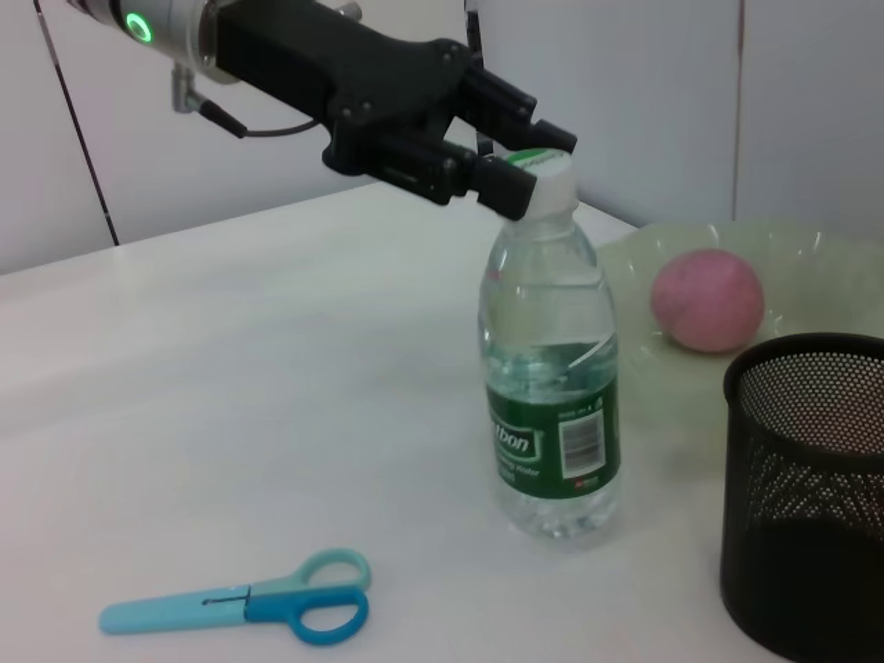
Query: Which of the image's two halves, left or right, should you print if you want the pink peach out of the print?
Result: left
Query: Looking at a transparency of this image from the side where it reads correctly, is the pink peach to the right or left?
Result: right
